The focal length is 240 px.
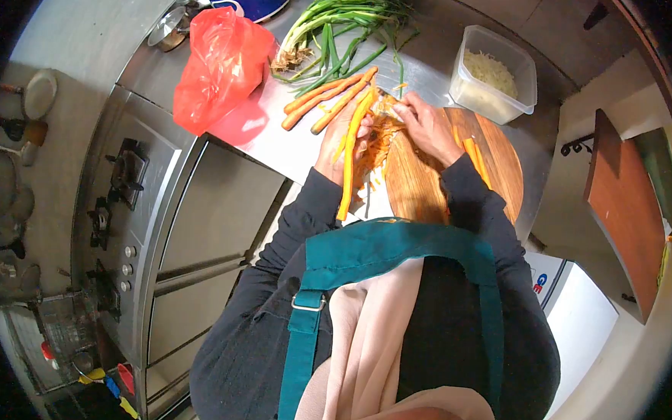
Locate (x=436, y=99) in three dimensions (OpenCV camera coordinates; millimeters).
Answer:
(224, -247, 448)

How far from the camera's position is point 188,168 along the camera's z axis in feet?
1.795

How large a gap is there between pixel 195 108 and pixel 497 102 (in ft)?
1.959

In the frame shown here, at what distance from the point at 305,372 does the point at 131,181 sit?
0.802 m

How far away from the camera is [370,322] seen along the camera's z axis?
0.167 m

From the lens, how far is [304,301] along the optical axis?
202 millimetres

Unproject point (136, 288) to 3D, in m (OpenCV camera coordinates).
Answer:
(-0.659, 0.258, 0.535)

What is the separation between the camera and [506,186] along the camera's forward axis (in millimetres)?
402

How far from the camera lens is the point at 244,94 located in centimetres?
46.4

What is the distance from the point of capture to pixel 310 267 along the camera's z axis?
0.249 meters

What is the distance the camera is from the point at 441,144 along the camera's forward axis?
1.011ft

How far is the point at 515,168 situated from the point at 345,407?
0.527 metres

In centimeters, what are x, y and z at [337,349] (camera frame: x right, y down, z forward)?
(0.1, 9.7, 14.3)

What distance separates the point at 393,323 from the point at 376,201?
0.315m

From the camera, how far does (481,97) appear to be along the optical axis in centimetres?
37.5

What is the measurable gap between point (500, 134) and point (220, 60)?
2.059 feet

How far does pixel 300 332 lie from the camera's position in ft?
0.587
